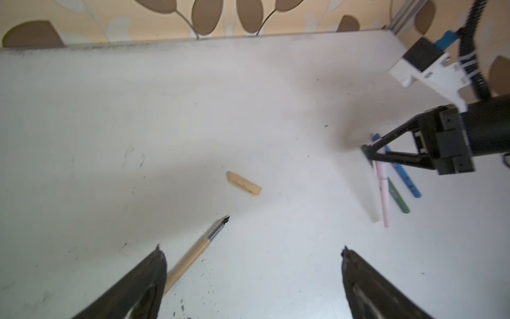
> Which side of the green pen at pixel (394, 192) is the midpoint between the green pen at pixel (394, 192) and the tan pen at pixel (174, 275), left or right?
left
> Scanning the image from right to left, is the green pen at pixel (394, 192) passed before the tan pen at pixel (174, 275)?
yes
> Treated as a south-up map, would the tan pen at pixel (174, 275) lie to the south of the green pen at pixel (394, 192)?
no
